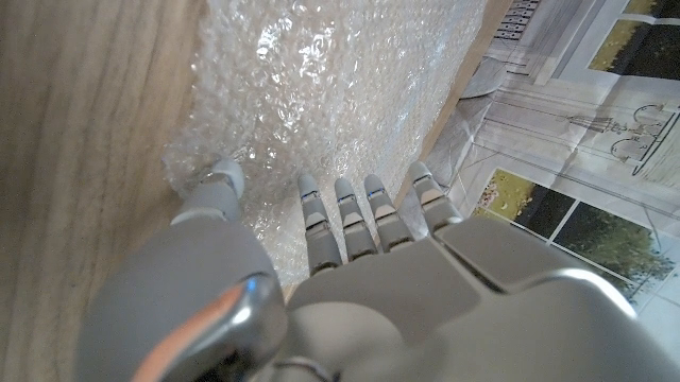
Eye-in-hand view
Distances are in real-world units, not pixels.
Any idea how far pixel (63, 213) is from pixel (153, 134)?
4.4 centimeters

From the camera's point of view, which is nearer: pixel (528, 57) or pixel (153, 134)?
Pixel (153, 134)

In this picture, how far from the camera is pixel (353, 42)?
17.4 centimeters

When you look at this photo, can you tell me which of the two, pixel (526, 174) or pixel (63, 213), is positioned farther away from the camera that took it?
Pixel (526, 174)

